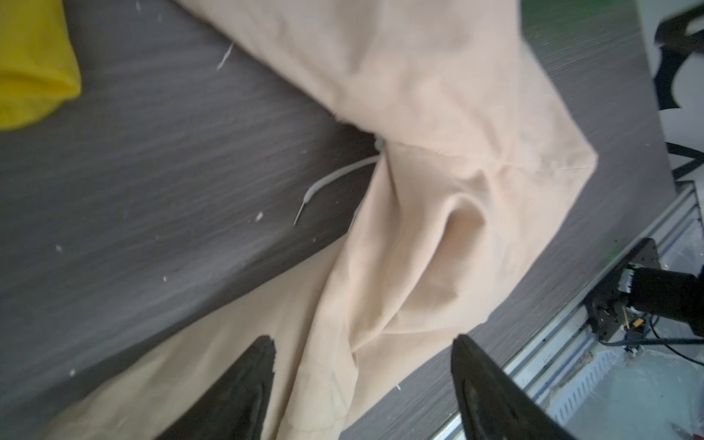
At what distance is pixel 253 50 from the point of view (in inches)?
7.03

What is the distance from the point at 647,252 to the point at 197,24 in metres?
0.67

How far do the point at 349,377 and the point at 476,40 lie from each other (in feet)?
0.72

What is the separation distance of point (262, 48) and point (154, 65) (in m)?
0.08

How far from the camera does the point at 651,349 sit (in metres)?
0.42

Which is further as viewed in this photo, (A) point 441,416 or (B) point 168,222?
(A) point 441,416

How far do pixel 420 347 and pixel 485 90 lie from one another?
18.7 centimetres

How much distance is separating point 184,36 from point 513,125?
0.24m

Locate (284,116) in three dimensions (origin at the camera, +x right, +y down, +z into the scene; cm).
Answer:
(-6.2, -7.3, 20.3)

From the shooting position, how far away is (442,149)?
164mm

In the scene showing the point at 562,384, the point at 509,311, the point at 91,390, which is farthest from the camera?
the point at 562,384

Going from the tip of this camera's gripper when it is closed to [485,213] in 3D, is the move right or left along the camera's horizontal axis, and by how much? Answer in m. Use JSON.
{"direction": "right", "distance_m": 0.080}

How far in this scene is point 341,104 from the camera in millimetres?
161

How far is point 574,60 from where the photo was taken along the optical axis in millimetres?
361

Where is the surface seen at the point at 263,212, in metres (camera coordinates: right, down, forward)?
(-0.077, 0.000, 0.196)

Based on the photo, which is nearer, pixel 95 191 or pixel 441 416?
pixel 95 191

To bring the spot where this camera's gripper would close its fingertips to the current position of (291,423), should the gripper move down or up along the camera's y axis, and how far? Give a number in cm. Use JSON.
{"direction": "down", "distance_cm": 6.0}

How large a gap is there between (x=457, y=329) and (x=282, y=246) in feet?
0.51

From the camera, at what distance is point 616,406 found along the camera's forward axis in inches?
15.01

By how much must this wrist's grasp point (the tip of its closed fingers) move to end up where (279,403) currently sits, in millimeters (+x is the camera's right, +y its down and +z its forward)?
(-46, 54, 50)

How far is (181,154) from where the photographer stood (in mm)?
176

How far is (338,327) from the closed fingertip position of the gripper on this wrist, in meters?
0.06

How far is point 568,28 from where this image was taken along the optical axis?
358 millimetres

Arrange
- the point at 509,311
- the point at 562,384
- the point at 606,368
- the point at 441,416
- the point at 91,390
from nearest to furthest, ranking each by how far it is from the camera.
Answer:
the point at 91,390
the point at 441,416
the point at 509,311
the point at 562,384
the point at 606,368

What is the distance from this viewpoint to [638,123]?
426 mm

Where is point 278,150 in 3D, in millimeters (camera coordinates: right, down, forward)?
(-66, -47, 201)

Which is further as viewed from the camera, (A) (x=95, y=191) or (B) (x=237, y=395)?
(A) (x=95, y=191)
